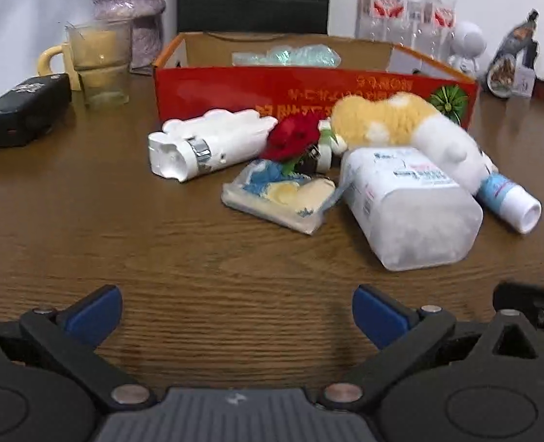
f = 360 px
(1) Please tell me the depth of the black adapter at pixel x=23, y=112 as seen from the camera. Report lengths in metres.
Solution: That's 0.292 m.
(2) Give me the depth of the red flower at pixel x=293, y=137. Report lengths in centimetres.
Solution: The camera is 25.5 cm from the red flower at pixel x=293, y=137.
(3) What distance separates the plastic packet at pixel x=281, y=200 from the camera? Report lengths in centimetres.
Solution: Roughly 22.5 cm from the viewpoint.
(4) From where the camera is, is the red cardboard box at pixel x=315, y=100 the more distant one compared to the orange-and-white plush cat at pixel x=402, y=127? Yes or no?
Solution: yes
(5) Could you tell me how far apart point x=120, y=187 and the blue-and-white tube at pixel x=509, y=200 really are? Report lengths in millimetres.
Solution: ~293 mm
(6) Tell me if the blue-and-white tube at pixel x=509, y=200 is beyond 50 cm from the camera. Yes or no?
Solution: no
